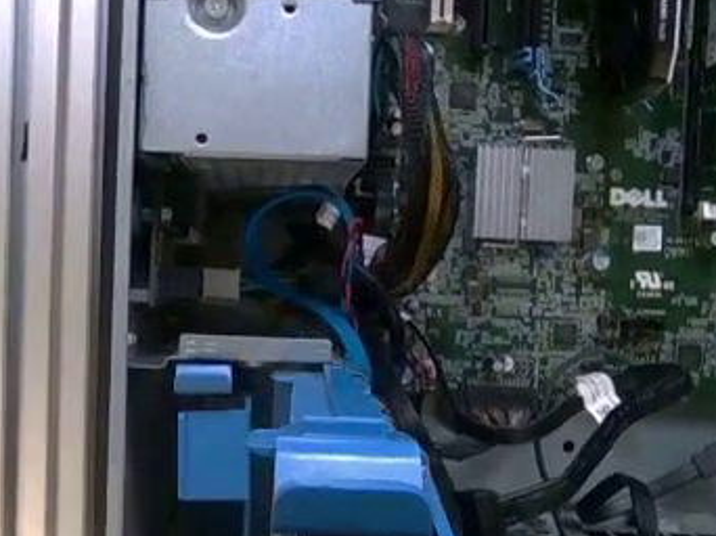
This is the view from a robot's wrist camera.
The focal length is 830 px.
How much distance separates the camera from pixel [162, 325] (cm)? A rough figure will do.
26
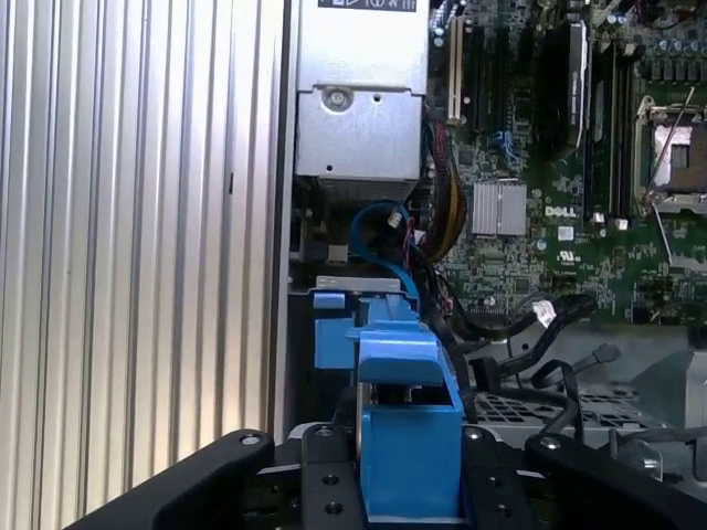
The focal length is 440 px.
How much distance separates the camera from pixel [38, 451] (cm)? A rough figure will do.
39
